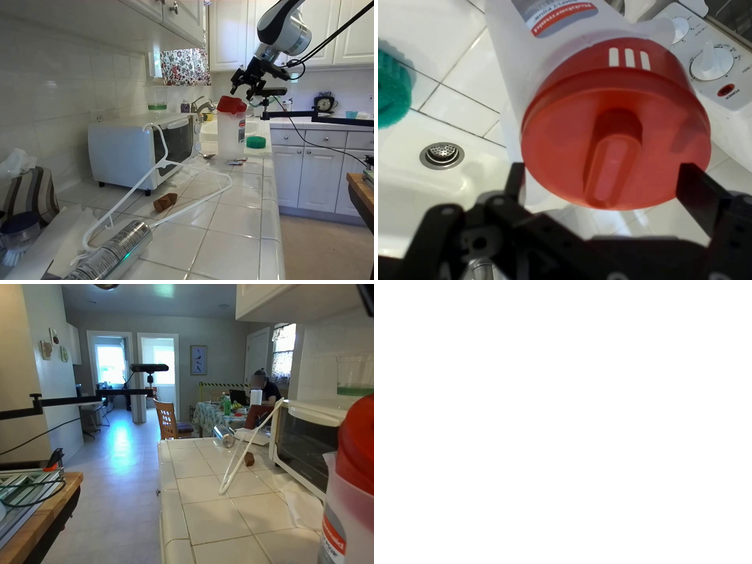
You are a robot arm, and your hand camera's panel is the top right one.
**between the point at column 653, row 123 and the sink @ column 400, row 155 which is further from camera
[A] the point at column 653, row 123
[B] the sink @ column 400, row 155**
B

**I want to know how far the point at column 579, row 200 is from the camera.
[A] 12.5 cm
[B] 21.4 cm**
B

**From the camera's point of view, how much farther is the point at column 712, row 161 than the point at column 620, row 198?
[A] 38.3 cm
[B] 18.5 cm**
A

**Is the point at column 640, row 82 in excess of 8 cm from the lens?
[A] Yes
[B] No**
A

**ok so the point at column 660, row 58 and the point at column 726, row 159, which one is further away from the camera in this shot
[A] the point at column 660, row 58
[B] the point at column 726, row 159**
B

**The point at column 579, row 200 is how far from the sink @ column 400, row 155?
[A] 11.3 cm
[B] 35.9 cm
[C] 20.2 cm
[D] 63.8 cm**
D

